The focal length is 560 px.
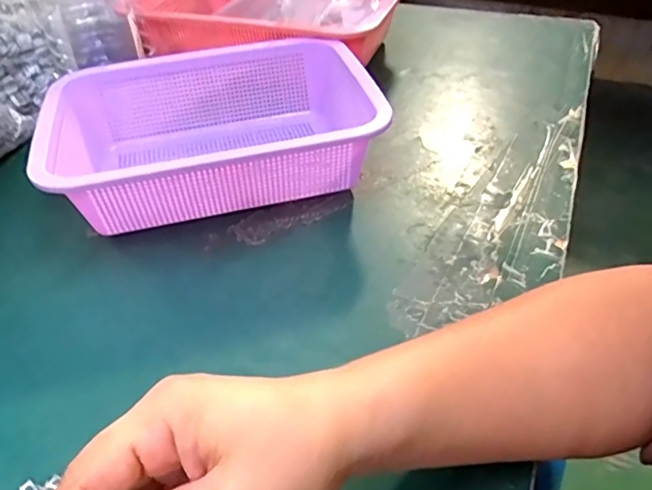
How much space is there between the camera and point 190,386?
0.675ft

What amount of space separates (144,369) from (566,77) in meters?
0.514

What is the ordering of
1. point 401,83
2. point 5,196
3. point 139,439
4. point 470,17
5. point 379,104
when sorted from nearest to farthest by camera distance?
1. point 139,439
2. point 379,104
3. point 5,196
4. point 401,83
5. point 470,17

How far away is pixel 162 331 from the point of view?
0.366 metres

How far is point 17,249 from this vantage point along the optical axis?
43.2cm

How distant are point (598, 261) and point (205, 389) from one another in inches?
66.03

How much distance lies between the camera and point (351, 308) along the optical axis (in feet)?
1.227

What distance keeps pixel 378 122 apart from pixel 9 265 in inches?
11.66

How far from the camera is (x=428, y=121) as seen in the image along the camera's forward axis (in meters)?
0.555

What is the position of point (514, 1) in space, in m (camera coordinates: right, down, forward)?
(0.713, -0.924, 2.121)

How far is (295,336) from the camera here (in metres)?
0.357

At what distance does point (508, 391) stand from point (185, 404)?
0.139 metres

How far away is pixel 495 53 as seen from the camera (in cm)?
67.5

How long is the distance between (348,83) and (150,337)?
0.266 m

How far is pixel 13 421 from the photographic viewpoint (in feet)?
1.054

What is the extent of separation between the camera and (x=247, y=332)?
1.188 ft

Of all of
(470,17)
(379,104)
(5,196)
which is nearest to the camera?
(379,104)

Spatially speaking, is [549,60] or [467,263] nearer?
[467,263]

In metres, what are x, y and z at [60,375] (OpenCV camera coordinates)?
(-0.162, 0.080, 0.342)

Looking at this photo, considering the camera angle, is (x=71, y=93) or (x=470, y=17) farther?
(x=470, y=17)

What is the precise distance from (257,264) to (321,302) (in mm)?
63

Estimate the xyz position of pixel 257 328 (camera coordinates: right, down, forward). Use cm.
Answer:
(-4.5, 5.4, 36.5)

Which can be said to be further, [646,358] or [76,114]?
[76,114]
